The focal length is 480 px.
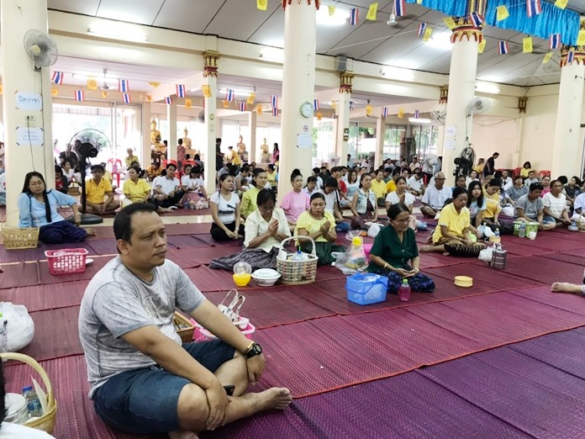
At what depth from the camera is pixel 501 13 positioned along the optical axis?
8.98 meters

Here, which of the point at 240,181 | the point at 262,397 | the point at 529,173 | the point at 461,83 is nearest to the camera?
the point at 262,397

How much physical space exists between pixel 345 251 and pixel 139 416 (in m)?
3.50

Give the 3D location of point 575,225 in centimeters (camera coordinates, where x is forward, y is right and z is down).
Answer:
(818, 483, 11)

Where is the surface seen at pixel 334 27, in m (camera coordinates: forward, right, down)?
(11.02, 0.96, -4.42)

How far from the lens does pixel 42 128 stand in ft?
20.8

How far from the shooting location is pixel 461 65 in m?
9.62

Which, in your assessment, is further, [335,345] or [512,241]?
[512,241]

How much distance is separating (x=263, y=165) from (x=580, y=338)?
51.7 ft

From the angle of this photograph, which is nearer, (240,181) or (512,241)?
(512,241)

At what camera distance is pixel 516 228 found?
7.50 m

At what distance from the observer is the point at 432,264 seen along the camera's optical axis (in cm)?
545

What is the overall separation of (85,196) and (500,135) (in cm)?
1555

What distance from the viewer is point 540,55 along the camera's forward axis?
547 inches

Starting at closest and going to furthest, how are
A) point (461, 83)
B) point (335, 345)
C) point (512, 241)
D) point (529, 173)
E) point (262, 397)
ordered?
point (262, 397) → point (335, 345) → point (512, 241) → point (461, 83) → point (529, 173)

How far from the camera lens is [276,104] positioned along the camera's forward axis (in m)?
16.2

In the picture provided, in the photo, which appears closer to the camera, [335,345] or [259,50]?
[335,345]

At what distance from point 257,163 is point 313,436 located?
1790 centimetres

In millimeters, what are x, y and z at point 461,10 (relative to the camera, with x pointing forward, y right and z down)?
(8812, 3103, -3846)

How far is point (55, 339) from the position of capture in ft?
9.92

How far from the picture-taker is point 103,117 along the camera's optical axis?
1759 cm

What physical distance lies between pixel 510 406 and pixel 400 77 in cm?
1298

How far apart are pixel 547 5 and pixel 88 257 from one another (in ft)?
32.9
